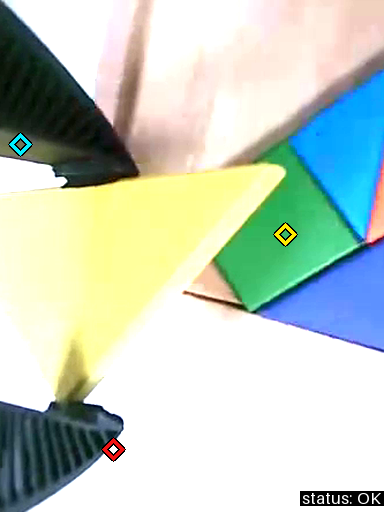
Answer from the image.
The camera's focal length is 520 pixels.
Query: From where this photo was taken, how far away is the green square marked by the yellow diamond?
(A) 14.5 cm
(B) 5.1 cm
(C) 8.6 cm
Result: (A) 14.5 cm
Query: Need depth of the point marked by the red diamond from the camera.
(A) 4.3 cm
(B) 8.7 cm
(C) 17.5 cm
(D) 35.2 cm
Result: (C) 17.5 cm
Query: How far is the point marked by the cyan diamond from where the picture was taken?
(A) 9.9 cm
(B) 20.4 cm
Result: (A) 9.9 cm
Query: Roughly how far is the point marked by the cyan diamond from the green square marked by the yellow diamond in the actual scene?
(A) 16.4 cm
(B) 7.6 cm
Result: (B) 7.6 cm
